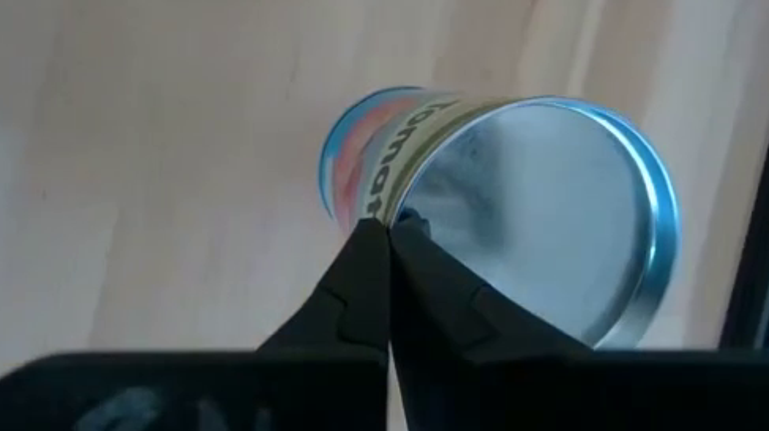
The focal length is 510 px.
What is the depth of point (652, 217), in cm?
12.5
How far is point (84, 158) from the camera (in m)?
0.24
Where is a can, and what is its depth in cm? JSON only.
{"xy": [534, 180], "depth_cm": 13.2}
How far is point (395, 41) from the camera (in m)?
0.28
